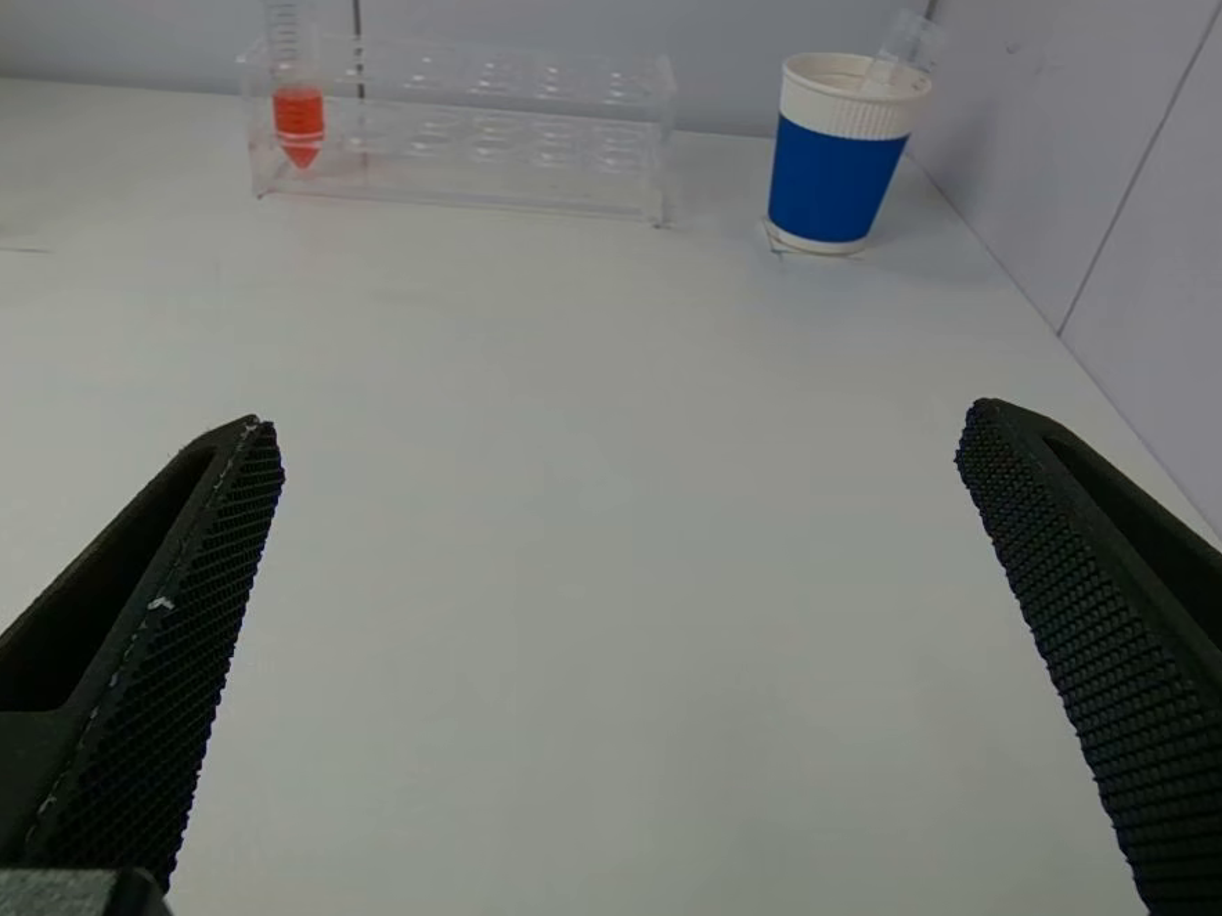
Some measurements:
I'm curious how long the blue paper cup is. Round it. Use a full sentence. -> The longest measurement of the blue paper cup is around 11 cm.
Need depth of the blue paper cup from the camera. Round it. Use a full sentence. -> Measured from the camera, the blue paper cup is 45 cm away.
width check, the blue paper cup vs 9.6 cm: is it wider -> No.
